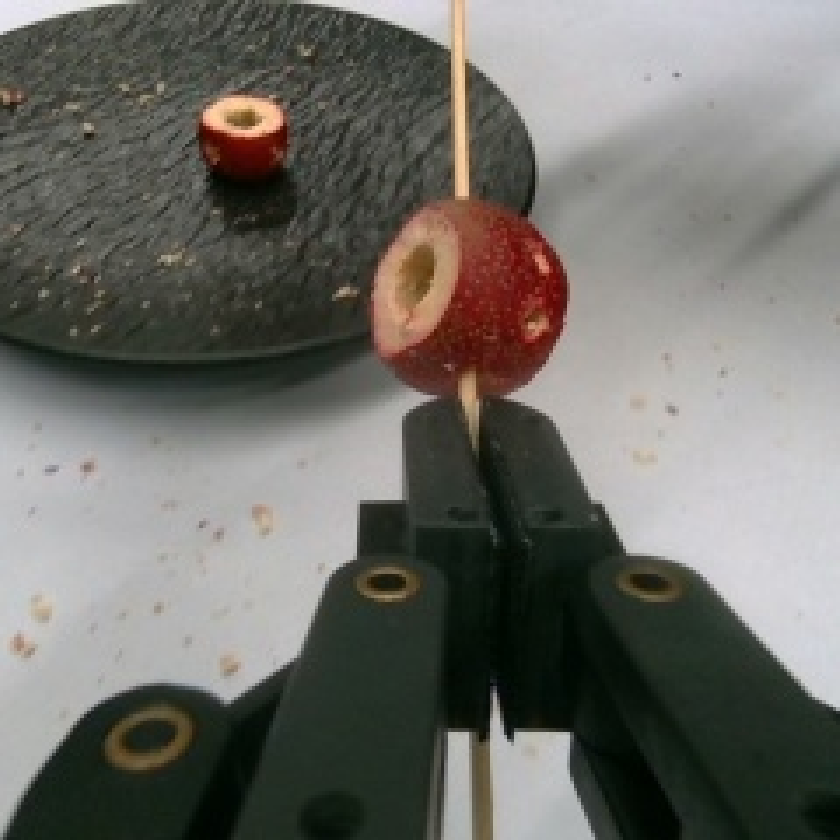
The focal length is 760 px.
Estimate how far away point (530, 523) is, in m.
0.08
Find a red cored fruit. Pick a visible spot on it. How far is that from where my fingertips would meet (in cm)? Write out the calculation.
Where the fingertips would meet: pixel (457, 470), depth ≈ 11.4 cm
Red cored fruit: pixel (470, 278), depth ≈ 8.8 cm
Ahead = object depth - fingertip depth = 8.8 - 11.4 = -2.6 cm
Right of the fingertips ≈ -0.1 cm
Down from the fingertips ≈ -2.4 cm
Distance = √(ahead² + right² + down²) = √((-2.6)² + (-0.1)² + (-2.4)²) = 3.5 cm
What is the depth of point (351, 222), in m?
0.24
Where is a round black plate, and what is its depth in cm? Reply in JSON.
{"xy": [50, 215], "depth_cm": 23.0}
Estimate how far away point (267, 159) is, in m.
0.24
